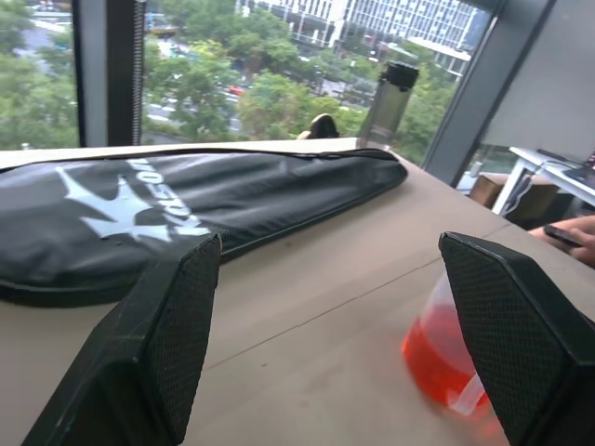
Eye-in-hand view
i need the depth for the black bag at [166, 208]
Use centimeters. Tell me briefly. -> The black bag at [166, 208] lies at roughly 35.8 cm from the camera.
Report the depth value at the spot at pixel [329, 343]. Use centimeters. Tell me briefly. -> The spot at pixel [329, 343] lies at roughly 32.0 cm from the camera.
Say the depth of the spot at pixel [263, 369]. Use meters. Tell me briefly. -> The spot at pixel [263, 369] has a depth from the camera of 0.280 m.
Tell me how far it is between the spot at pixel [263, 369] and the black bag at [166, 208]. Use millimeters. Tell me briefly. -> distance from the spot at pixel [263, 369] to the black bag at [166, 208] is roughly 180 mm
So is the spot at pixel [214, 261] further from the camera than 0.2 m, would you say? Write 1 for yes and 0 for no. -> 0
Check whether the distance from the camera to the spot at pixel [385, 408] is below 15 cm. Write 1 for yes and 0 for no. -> 0
